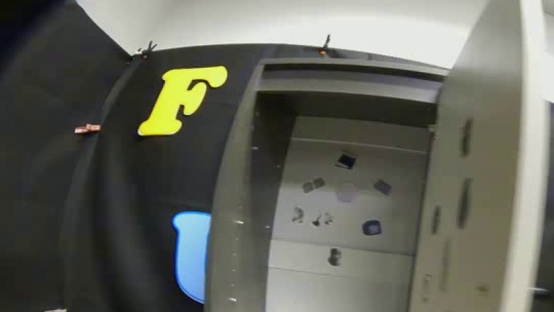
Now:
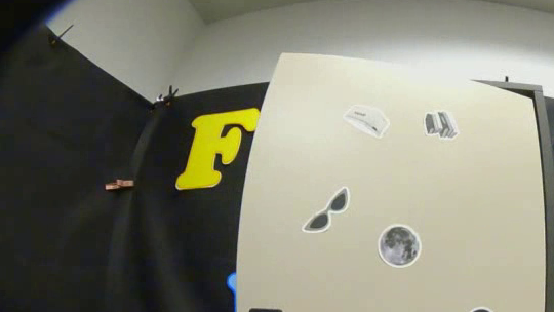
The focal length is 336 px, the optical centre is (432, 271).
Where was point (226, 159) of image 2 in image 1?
[188, 110]
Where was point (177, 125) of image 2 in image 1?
[149, 77]
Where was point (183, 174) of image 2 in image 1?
[146, 122]
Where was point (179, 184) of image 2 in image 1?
[141, 130]
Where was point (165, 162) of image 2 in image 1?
[132, 110]
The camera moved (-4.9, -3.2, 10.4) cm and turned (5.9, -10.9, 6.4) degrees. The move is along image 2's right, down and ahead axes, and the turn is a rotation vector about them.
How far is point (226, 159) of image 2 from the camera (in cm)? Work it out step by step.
Match in image 1: (188, 110)
Lens distortion: too large to triangulate
Depth by eye ≈ 87.4 cm
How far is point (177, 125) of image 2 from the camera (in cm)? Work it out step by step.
Match in image 1: (149, 77)
Lens distortion: too large to triangulate
Depth by eye ≈ 85.8 cm
